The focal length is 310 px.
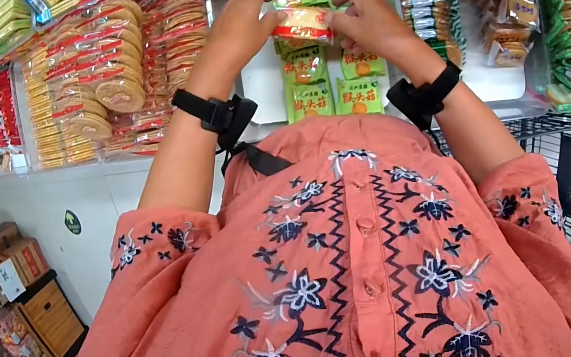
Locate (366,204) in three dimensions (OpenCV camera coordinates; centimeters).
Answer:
(5.7, 1.9, 21.1)

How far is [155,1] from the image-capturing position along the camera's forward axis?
16.66 inches

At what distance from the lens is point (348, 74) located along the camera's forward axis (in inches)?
18.85

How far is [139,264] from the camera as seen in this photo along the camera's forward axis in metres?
0.253

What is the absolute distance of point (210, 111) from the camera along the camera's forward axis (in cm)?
32.4

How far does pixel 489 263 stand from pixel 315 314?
0.366ft

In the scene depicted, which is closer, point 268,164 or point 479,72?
point 268,164

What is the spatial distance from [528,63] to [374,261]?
61.9 centimetres

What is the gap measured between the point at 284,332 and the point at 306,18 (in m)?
0.392

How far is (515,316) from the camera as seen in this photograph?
0.126m

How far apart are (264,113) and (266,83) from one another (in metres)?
0.055

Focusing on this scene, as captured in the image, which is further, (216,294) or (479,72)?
(479,72)

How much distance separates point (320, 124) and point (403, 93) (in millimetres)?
119

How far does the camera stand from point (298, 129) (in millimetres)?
356

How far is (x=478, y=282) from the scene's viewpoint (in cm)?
14.7

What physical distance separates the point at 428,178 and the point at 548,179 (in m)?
0.163

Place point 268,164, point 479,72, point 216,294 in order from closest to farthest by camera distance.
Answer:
point 216,294
point 268,164
point 479,72

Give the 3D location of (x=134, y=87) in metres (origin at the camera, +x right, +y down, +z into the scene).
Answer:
(-0.228, -0.131, 0.405)

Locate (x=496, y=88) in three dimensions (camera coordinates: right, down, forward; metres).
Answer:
(0.409, -0.161, 0.469)

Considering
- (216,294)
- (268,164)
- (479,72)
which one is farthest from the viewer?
(479,72)

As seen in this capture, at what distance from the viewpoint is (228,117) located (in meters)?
0.361

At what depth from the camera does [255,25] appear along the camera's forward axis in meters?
0.335
